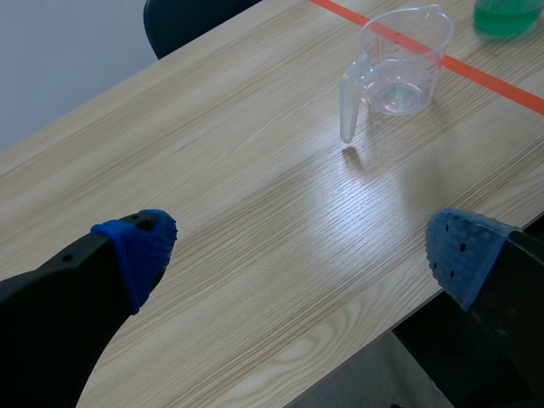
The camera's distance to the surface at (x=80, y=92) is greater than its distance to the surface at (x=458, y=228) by 671mm.
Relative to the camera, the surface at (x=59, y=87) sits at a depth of 713mm.
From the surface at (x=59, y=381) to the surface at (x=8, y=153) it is 654mm.
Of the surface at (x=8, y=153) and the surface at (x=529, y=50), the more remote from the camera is the surface at (x=8, y=153).
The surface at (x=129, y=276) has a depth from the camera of 93mm.
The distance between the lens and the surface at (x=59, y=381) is 71mm.
